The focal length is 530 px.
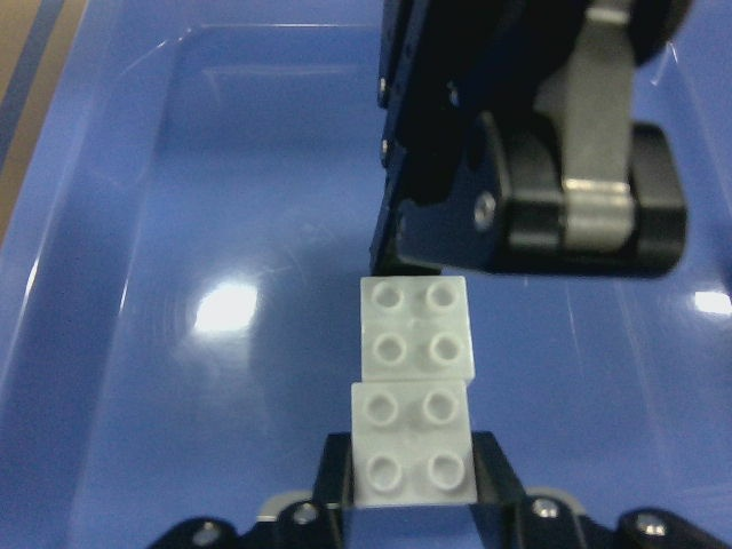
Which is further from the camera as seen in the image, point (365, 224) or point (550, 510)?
point (365, 224)

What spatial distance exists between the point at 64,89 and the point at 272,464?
14.6 centimetres

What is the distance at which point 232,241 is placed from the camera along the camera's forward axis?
191 millimetres

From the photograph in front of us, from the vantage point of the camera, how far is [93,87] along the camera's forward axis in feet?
0.612

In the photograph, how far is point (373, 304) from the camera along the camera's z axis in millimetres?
154

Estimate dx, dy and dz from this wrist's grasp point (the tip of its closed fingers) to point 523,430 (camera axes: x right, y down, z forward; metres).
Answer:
(0.035, -0.010, 0.001)

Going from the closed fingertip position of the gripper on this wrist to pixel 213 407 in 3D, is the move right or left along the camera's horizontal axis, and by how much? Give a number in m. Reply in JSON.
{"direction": "left", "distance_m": 0.060}

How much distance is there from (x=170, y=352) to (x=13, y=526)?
0.061 meters

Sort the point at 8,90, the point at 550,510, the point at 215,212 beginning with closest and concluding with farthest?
the point at 550,510 → the point at 215,212 → the point at 8,90

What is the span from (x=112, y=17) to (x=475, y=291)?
0.172m

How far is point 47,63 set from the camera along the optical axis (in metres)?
0.233

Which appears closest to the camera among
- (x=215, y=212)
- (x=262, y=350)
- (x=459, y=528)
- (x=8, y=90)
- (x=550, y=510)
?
(x=550, y=510)

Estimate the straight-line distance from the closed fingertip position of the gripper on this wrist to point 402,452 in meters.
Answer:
0.026

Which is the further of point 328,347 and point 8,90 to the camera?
point 8,90

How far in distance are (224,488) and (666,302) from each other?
0.154 meters

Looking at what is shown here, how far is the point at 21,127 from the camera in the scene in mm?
217

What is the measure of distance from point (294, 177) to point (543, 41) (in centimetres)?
14.4

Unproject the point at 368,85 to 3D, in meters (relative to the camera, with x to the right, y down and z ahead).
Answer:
(0.000, -0.079, 0.222)

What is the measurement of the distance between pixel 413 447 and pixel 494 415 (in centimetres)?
3.8

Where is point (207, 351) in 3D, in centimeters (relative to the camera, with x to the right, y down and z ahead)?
(-5.2, 2.5, 17.4)

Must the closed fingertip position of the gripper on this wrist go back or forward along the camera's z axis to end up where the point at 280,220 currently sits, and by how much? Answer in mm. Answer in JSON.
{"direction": "forward", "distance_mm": 35}

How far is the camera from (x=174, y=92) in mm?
222

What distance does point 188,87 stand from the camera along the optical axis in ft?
0.732

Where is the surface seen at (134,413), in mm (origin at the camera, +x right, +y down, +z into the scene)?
(-73, 43, 165)

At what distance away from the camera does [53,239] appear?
0.526 feet

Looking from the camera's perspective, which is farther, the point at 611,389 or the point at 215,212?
the point at 215,212

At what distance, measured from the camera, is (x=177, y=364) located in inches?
6.77
